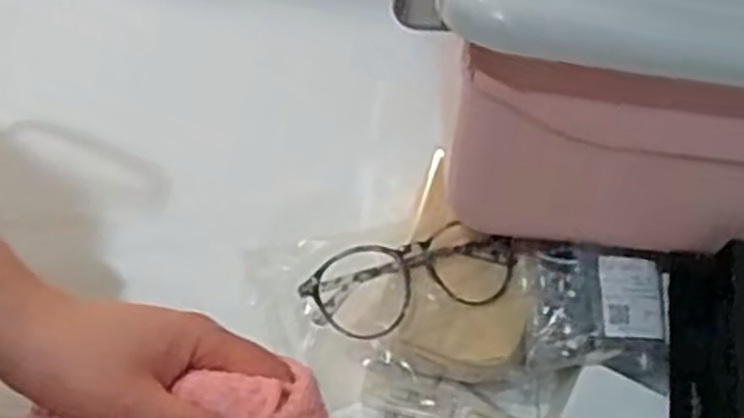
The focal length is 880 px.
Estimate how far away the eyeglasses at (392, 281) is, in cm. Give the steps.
Edge pixels: (309, 311), (516, 245)
Real span ~ 12.9 cm
Apparent span = sqrt((516 - 309)**2 + (311 - 245)**2) = 217 px
Depth = focal length * real span / apparent span = 880 * 12.9 / 217 = 52.3 cm
